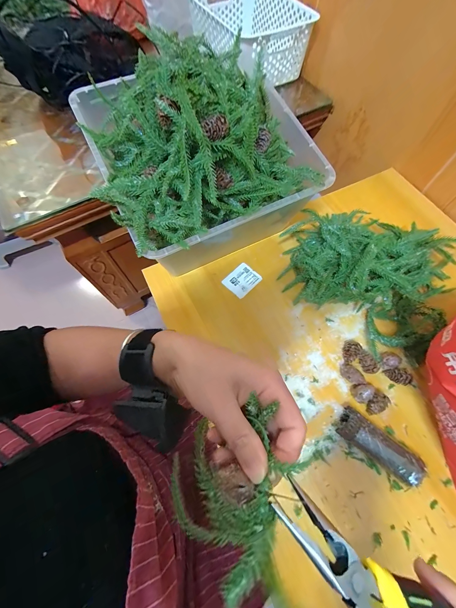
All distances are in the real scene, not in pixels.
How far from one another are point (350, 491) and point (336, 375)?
0.144 meters

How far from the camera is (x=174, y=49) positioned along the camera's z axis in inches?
10.87

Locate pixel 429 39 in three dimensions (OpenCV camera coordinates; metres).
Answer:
(0.352, -0.462, 0.430)

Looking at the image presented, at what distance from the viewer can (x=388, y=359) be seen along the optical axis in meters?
0.364

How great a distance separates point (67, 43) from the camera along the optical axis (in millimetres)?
554

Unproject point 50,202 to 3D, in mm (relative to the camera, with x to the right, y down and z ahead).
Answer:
(-353, -202, 490)

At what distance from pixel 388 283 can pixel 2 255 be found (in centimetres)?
141.2

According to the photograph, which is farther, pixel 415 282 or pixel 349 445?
pixel 415 282

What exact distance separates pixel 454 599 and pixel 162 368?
0.229 m

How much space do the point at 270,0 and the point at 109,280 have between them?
2.962ft

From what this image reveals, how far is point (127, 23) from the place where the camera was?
2.420 feet

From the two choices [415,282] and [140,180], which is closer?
[140,180]

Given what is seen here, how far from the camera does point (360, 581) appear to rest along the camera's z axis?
5.06 inches

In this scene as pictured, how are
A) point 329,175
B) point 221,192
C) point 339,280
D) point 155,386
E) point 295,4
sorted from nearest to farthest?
point 155,386
point 221,192
point 329,175
point 339,280
point 295,4

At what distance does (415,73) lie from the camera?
46.9 centimetres

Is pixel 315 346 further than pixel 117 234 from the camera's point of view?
No

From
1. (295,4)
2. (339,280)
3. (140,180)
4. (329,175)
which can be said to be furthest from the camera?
(295,4)

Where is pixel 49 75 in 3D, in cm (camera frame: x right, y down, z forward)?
(-43.3, -55.5, 59.6)

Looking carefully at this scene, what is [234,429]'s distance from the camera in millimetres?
161

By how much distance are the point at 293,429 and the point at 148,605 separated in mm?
157

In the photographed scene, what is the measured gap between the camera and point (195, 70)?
0.939 feet

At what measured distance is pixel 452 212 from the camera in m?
0.505

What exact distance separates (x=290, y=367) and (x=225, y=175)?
0.933 feet
